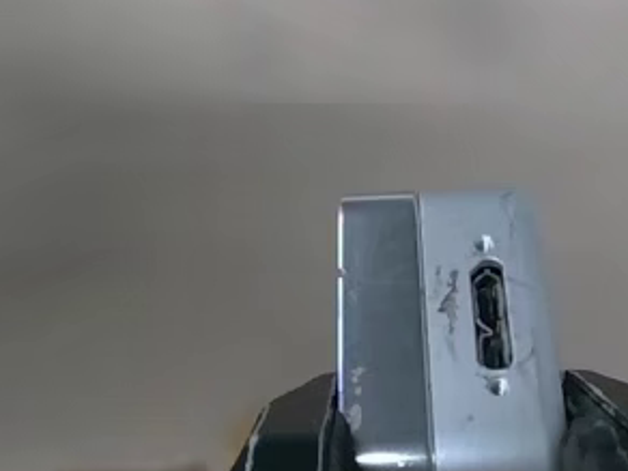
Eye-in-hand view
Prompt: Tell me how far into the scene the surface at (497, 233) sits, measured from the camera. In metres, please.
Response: 0.095 m

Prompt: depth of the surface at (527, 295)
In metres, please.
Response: 0.089 m

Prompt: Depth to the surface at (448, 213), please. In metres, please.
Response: 0.097 m

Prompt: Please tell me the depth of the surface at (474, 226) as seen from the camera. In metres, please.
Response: 0.096 m

